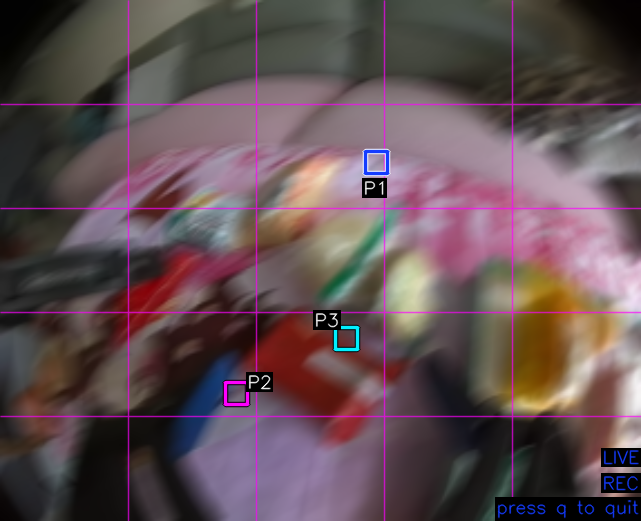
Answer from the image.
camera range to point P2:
136 mm
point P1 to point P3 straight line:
211 mm
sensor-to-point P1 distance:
260 mm
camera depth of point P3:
151 mm
